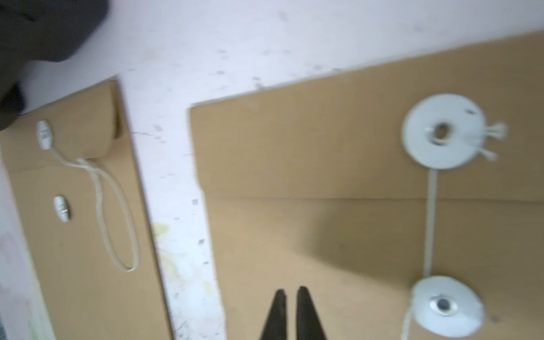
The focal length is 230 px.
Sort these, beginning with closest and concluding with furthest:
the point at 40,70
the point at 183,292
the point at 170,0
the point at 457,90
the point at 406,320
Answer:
the point at 457,90 < the point at 406,320 < the point at 170,0 < the point at 183,292 < the point at 40,70

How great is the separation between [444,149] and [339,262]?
2.45 inches

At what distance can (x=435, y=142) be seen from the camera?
0.262ft

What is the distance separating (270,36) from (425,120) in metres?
0.074

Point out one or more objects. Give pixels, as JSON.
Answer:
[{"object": "string", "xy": [429, 218]}]

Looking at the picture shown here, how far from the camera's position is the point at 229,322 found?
0.494ft

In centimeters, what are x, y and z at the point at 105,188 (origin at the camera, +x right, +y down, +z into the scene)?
(-13.2, 1.4, 19.5)

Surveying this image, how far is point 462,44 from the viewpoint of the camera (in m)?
0.073

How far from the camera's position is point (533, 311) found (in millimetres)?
74

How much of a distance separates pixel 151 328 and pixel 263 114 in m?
0.195

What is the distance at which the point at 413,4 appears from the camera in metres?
0.078

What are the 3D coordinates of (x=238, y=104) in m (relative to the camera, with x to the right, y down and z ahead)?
(-0.016, -0.031, 0.119)

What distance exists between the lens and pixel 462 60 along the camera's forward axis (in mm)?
73

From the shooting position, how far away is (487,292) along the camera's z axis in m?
0.079

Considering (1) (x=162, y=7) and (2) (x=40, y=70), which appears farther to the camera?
(2) (x=40, y=70)

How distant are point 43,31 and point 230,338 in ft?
0.689

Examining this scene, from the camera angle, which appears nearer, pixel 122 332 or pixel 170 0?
pixel 170 0

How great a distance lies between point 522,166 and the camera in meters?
0.069
